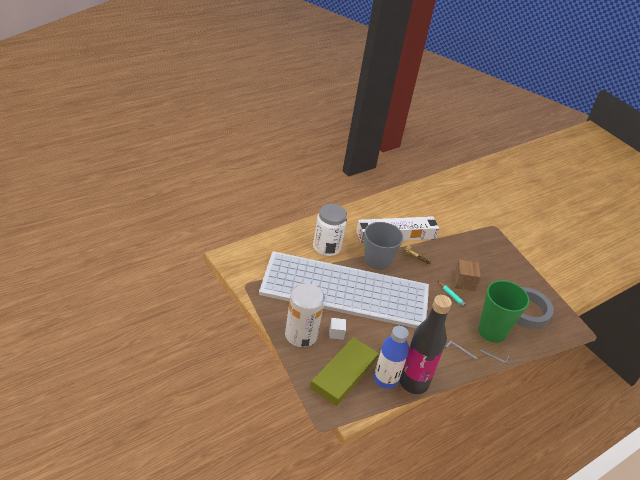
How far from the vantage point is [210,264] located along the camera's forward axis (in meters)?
1.55

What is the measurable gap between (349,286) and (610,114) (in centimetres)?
116.7

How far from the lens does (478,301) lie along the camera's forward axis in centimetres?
155.0

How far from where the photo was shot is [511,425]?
222.8 centimetres

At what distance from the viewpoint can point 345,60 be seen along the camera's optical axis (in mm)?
3926

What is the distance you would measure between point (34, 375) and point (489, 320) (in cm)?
144.0

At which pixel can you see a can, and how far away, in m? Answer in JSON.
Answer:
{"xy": [304, 315], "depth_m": 1.323}

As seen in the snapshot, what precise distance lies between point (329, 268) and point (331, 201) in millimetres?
1439

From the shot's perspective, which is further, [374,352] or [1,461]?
[1,461]

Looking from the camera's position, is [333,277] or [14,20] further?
[14,20]

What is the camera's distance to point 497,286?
1.45 metres

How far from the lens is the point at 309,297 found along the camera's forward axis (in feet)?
4.35

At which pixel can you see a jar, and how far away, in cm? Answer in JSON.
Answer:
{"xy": [330, 229], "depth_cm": 153.8}

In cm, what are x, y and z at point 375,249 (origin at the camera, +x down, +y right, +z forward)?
(2.1, 12.2, 153.5)

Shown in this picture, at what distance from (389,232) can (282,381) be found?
84.9 centimetres

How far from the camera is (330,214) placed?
153.9 centimetres

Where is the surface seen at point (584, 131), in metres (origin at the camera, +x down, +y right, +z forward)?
(-0.338, 0.823, 2.169)

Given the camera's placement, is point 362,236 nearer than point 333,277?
No

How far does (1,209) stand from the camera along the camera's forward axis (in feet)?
8.77
